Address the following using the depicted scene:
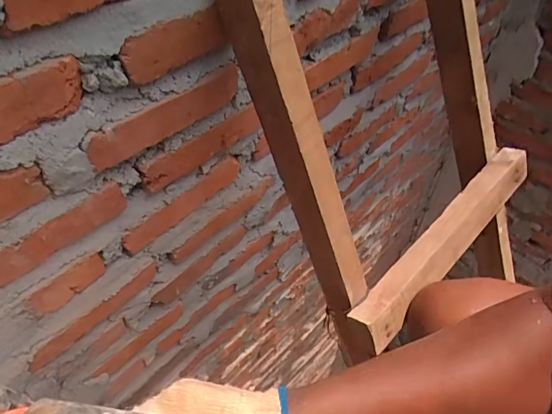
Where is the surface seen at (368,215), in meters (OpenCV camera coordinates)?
(0.251, 0.023, 1.176)

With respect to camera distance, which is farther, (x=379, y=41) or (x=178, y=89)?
(x=379, y=41)

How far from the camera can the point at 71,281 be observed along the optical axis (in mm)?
479

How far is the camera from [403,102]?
0.90 metres

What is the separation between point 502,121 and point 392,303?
2.749 feet

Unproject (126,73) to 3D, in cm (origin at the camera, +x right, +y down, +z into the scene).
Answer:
(-13.2, -11.8, 37.7)

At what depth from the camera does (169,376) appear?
0.80 metres

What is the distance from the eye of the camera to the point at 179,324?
732mm

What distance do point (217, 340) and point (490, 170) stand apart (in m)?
0.59

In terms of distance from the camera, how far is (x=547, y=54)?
98.2 cm

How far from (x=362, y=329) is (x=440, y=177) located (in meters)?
1.12

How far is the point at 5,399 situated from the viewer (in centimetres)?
46.5

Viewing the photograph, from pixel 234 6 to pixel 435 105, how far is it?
835 mm

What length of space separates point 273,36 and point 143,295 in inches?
15.62

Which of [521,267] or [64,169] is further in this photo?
[521,267]

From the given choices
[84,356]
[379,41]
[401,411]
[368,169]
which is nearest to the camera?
[401,411]

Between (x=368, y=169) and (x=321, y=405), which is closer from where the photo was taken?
(x=321, y=405)

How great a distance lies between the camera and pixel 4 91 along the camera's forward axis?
0.31 m

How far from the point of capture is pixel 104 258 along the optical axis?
0.50 m

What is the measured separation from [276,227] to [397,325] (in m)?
0.29

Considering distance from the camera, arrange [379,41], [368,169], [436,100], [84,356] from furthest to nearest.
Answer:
1. [436,100]
2. [368,169]
3. [379,41]
4. [84,356]

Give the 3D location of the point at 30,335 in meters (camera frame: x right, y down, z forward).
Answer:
(-0.269, 0.141, 0.469)

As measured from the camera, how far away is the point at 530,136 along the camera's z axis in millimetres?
1135
